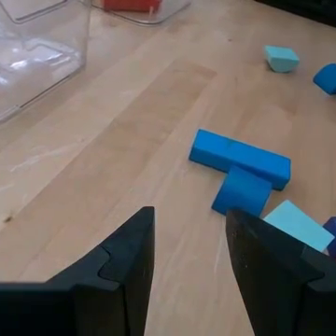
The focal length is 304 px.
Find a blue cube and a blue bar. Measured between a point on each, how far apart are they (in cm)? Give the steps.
Blue cube: at (242, 190), depth ≈ 19.8 cm
Blue bar: at (240, 159), depth ≈ 22.4 cm
Difference in the image plane ≈ 2.3 cm
Depth difference = 22.4 - 19.8 = 2.6 cm
Straight-line distance = sqrt(difference in the image plane^2 + depth difference^2) = sqrt(2.3^2 + 2.6^2) = 3.5 cm
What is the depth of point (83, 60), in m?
0.306
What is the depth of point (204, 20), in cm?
43.0
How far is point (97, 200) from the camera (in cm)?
19.8
